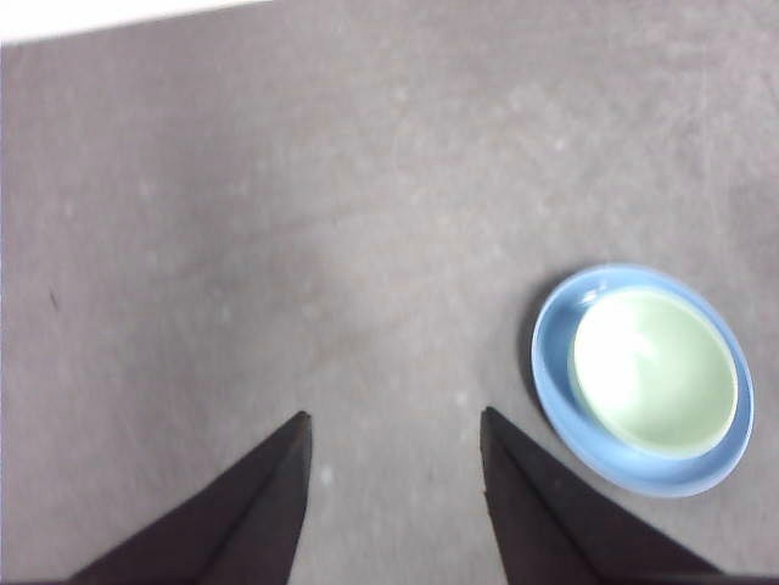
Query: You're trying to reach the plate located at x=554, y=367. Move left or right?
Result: right
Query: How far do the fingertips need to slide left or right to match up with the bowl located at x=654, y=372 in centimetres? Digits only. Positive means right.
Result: +23
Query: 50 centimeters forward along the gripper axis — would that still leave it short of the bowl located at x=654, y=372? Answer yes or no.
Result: no
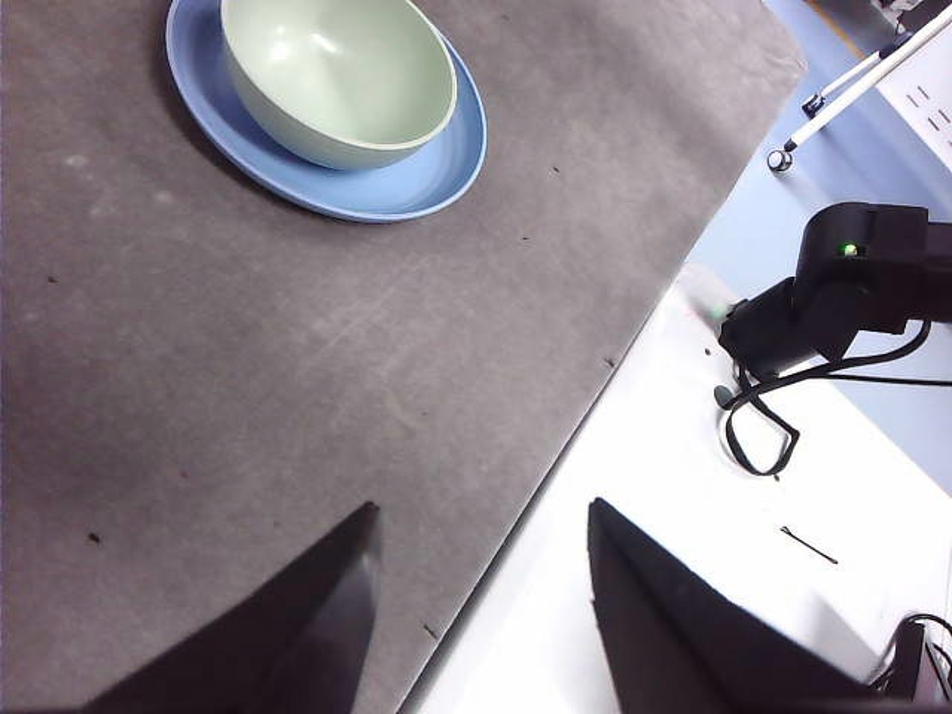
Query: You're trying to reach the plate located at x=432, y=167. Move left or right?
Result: left
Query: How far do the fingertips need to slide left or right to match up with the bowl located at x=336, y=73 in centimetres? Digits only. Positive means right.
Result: -10
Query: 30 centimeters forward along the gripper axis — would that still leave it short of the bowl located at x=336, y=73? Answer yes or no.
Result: yes
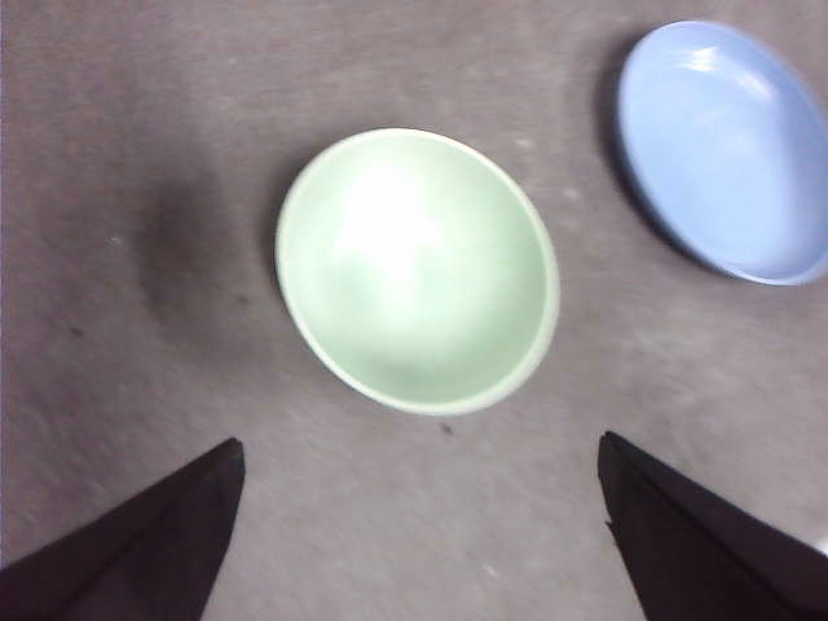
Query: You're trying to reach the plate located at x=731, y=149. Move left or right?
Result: right
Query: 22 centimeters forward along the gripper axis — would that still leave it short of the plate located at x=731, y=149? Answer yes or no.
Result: yes
